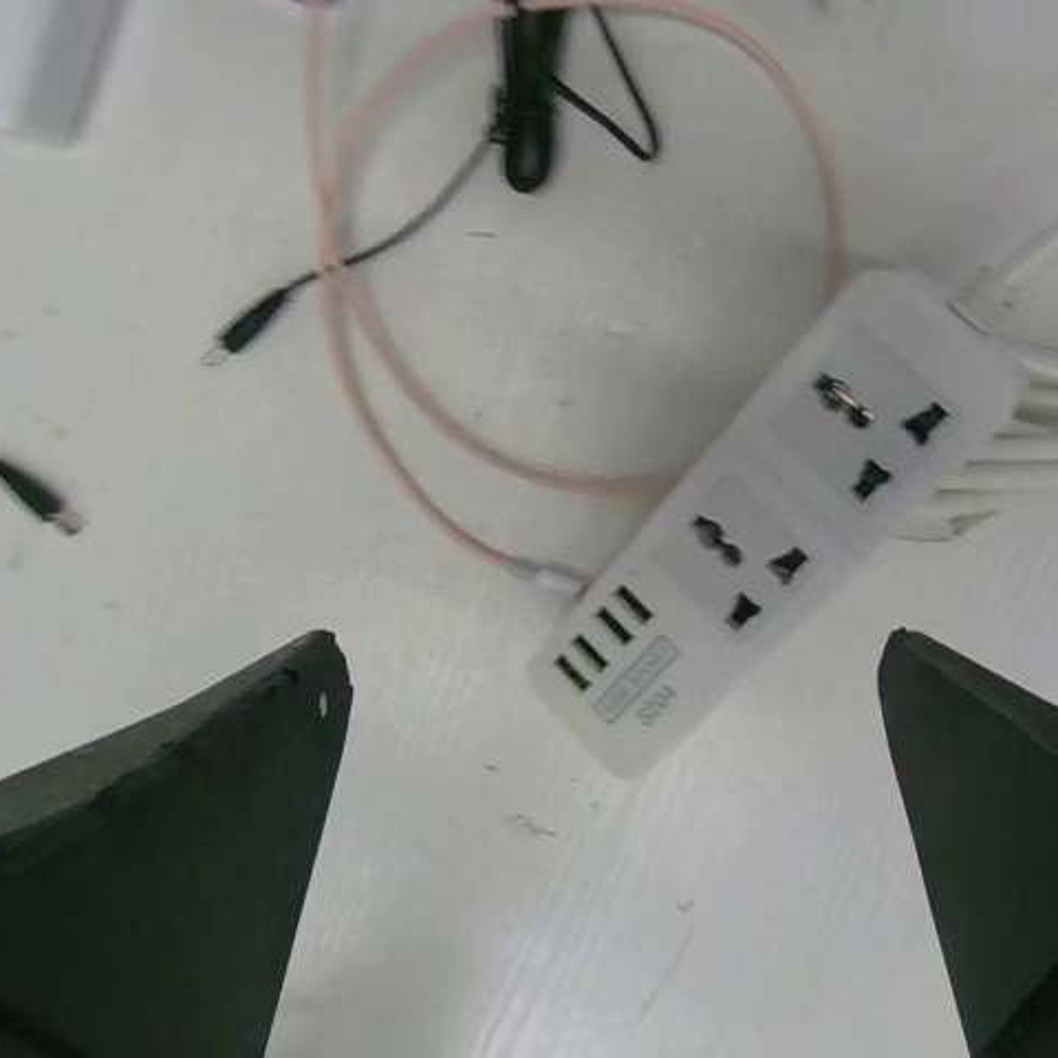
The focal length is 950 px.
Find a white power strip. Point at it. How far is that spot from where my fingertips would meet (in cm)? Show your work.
Where the fingertips would meet: pixel (610, 639), depth ≈ 14.9 cm
White power strip: pixel (887, 402), depth ≈ 22.7 cm
Ahead = object depth - fingertip depth = 22.7 - 14.9 = 7.8 cm
Right of the fingertips ≈ 6.6 cm
Down from the fingertips ≈ -4.7 cm
Distance = sqrt(ahead^2 + right^2 + down^2) = sqrt(7.8^2 + 6.6^2 + (-4.7)^2) = 11.2 cm
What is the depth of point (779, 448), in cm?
24.2
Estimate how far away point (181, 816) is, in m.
0.093
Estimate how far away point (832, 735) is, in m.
0.318
